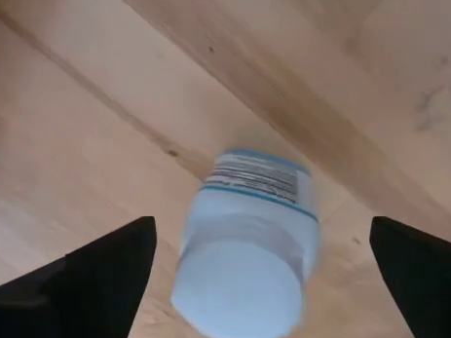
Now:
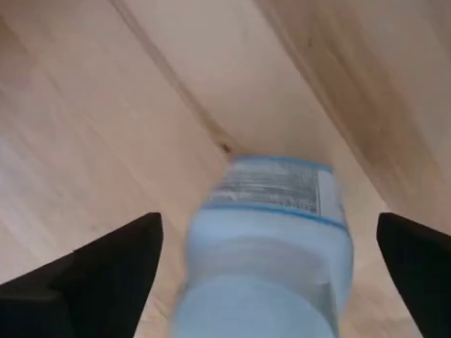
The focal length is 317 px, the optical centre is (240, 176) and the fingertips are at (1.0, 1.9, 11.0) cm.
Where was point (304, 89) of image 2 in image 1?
[222, 91]
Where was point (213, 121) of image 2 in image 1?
[158, 132]
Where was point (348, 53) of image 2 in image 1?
[243, 48]
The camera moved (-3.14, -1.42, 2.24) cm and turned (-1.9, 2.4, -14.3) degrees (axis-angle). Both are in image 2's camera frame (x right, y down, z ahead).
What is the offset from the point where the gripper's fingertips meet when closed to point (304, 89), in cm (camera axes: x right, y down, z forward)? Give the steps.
Match in image 1: (222, 91)
Lens distortion: small
Corrected for the turn = (222, 91) rotated by (1.9, -2.4, 14.3) degrees = (232, 76)
Parallax in x = 232 - 304 = -72 px
Pixels from centre = 232 - 240 = -8 px
Depth = (focal length * move right - pixels from centre * move ahead) / parallax = (317 * (-3.14) - (-8) * 2.24) / (-72) = (-995.38 - (-17.92)) / (-72) = -977.46 / (-72) = 13.6 cm
Right of the camera = (x - centre x) * depth / focal length = (304 - 240) * 13.6 / 317 = 2.7 cm
Down from the camera = (y - centre y) * depth / focal length = (89 - 176) * 13.6 / 317 = -3.7 cm
Offset = (right, down, depth) - fingertips = (2.7, -3.7, 13.6) - (1.0, 1.9, 11.0) = (1.7, -5.6, 2.6) cm
Would the fingertips close on that exact spot? no
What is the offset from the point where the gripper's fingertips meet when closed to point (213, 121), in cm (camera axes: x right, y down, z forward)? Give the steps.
Match in image 1: (158, 132)
Lens distortion: small
Corrected for the turn = (158, 132) rotated by (1.9, -2.4, 14.3) degrees = (158, 100)
Parallax in x = 158 - 213 = -55 px
Pixels from centre = 158 - 240 = -82 px
Depth = (focal length * move right - pixels from centre * move ahead) / parallax = (317 * (-3.14) - (-82) * 2.24) / (-55) = (-995.38 - (-183.68)) / (-55) = -811.7 / (-55) = 14.8 cm
Right of the camera = (x - centre x) * depth / focal length = (213 - 240) * 14.8 / 317 = -1.3 cm
Down from the camera = (y - centre y) * depth / focal length = (121 - 176) * 14.8 / 317 = -2.6 cm
Offset = (right, down, depth) - fingertips = (-1.3, -2.6, 14.8) - (1.0, 1.9, 11.0) = (-2.3, -4.5, 3.8) cm
Would the fingertips close on that exact spot? no
